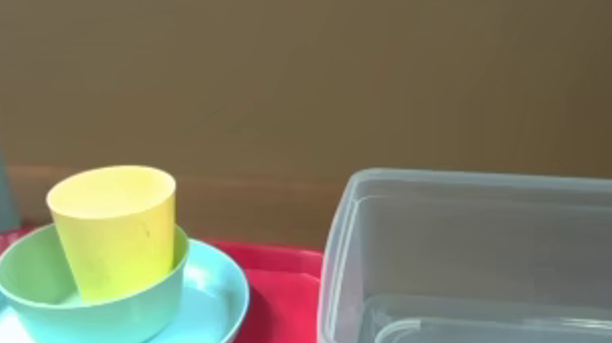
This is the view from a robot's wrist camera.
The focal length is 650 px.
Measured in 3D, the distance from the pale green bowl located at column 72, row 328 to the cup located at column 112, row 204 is 7.6 centimeters.
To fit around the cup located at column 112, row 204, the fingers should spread 6.8 centimeters.
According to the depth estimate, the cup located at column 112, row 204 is 38.9 centimeters from the camera.
